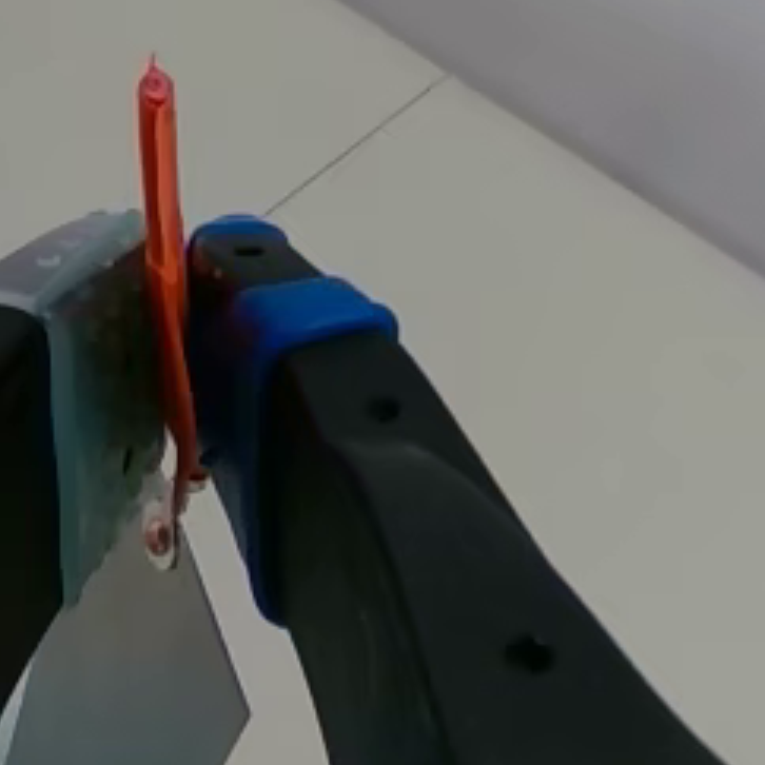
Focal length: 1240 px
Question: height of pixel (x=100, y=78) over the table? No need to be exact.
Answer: ~0 centimetres.

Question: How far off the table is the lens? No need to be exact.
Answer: ~32 centimetres.

